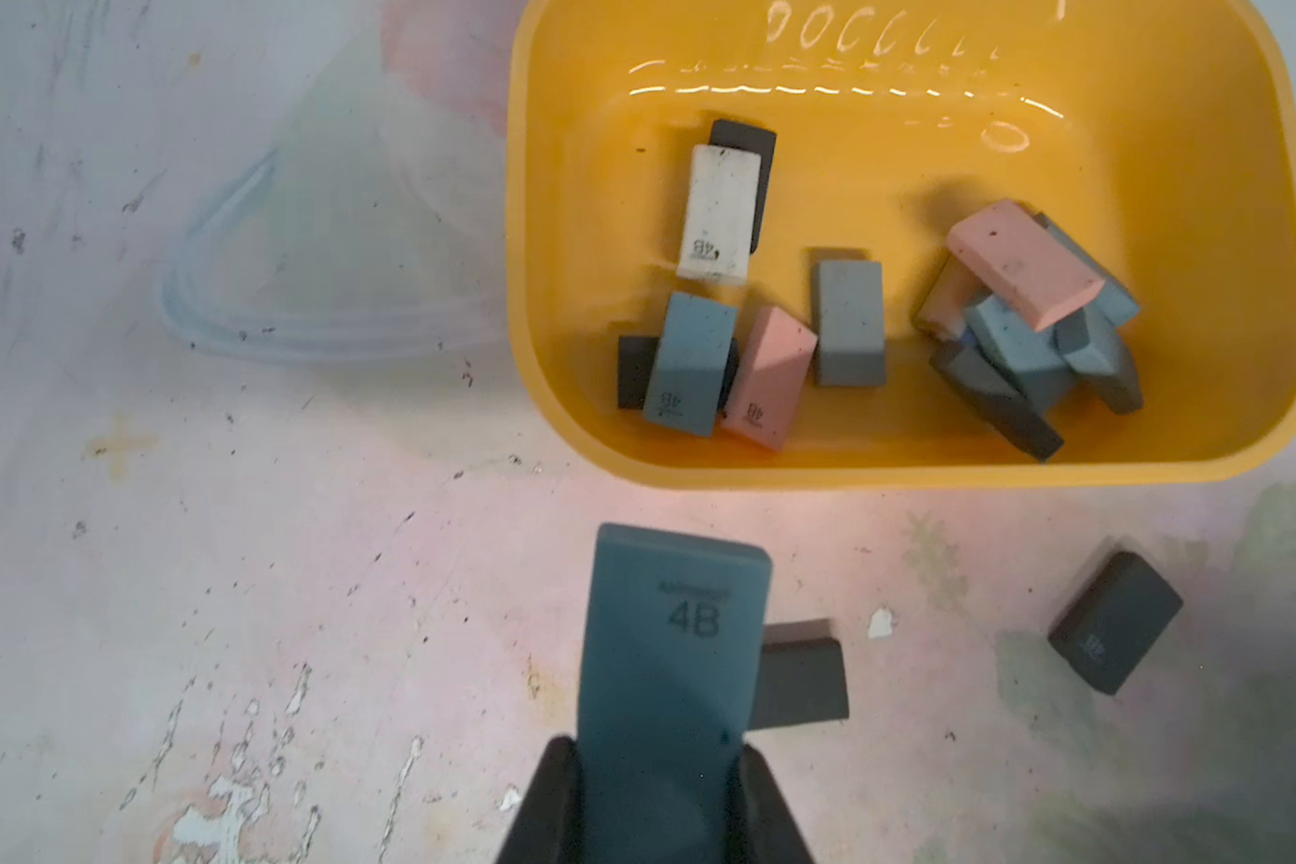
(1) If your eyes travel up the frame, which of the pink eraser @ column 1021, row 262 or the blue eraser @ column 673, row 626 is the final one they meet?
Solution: the pink eraser
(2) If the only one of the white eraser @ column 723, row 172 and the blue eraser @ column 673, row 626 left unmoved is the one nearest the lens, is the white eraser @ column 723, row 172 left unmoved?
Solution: no
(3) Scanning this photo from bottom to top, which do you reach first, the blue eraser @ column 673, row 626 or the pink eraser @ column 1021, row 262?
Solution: the blue eraser
